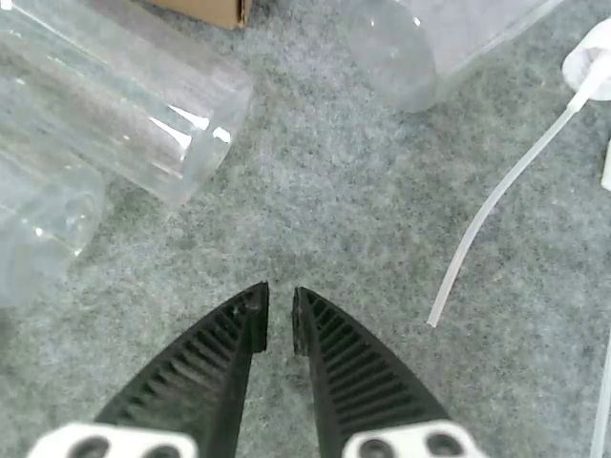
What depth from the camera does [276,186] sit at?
146mm

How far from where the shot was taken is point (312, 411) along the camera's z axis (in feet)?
0.452

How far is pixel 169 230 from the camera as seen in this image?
0.459 feet

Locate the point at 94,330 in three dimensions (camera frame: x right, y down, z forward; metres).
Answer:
(-0.068, 0.031, 0.134)

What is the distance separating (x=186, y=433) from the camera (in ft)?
0.245

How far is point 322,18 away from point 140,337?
12.5cm

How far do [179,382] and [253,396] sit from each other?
54 millimetres

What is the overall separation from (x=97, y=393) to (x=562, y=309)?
0.516 ft

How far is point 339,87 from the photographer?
15.2 cm

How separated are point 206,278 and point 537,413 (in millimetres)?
122

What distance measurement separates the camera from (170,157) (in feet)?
0.467

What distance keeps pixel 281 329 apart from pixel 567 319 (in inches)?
4.00

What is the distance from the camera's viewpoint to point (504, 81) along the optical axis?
0.526 ft

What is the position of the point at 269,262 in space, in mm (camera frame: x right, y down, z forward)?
(-15, 11, 142)

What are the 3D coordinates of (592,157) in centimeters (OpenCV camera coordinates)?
(10.4, -2.7, 16.2)

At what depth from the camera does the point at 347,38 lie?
0.508 feet

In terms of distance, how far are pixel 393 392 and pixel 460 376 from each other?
0.221 feet

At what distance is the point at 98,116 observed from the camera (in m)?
0.140
